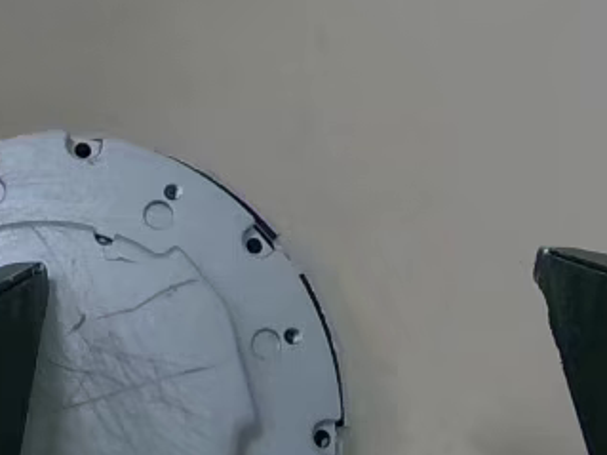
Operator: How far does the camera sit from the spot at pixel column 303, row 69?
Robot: about 0.177 metres
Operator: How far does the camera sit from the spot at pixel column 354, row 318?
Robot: about 0.156 metres
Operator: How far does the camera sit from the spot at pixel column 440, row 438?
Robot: about 0.150 metres
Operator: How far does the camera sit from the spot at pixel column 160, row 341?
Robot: about 0.106 metres
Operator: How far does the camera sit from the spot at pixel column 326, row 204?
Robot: about 0.165 metres
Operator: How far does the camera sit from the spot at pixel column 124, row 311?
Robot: about 0.106 metres
